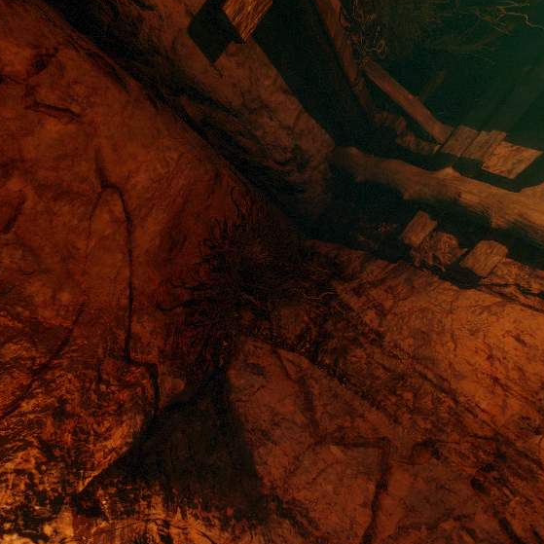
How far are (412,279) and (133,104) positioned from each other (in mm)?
3263

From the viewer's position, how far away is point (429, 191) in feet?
10.3

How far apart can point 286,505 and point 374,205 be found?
149 inches

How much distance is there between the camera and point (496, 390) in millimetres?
2662

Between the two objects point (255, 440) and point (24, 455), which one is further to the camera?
point (255, 440)

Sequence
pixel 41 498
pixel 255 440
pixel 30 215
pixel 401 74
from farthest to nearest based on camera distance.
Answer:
pixel 401 74 → pixel 255 440 → pixel 41 498 → pixel 30 215

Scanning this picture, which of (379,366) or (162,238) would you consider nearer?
(162,238)

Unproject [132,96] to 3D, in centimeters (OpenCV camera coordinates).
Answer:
(-121, -152, 279)

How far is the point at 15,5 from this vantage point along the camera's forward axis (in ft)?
6.96

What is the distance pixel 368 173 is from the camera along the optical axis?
3717 mm

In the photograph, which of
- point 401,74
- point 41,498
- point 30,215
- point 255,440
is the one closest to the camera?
point 30,215

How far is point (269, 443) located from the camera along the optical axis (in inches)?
143

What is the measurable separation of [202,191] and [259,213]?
70 cm

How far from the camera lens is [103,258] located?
2.67 meters

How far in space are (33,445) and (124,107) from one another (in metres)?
2.86

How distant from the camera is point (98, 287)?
2.67m

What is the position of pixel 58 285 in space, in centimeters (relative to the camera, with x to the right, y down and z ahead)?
(-168, 11, 245)

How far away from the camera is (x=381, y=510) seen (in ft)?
9.53

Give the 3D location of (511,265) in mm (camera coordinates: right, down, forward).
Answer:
(2185, -54, 2844)

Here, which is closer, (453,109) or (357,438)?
(357,438)

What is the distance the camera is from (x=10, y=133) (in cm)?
215

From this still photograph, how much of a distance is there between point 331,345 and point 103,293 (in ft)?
7.99

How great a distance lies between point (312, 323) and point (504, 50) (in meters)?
4.01
